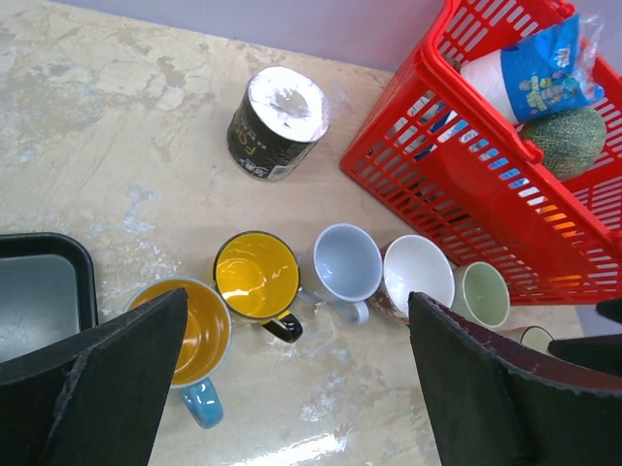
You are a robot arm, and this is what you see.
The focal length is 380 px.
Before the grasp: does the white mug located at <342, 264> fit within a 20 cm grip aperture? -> yes
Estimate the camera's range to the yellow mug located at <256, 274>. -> 43 cm
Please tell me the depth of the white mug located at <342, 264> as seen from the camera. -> 46 cm
